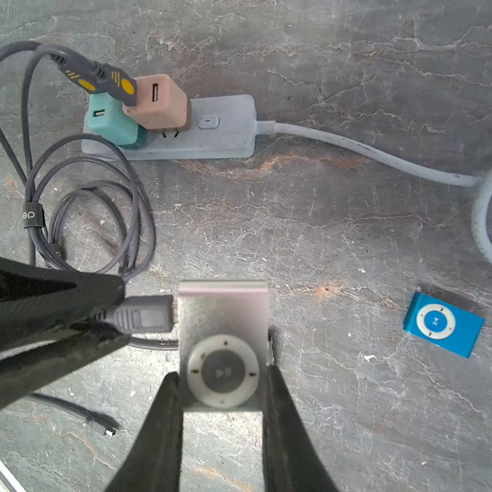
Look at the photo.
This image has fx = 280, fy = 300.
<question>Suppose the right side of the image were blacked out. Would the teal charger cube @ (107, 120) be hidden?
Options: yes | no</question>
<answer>no</answer>
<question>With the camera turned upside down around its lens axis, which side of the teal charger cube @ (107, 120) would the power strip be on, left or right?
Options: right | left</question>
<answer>left</answer>
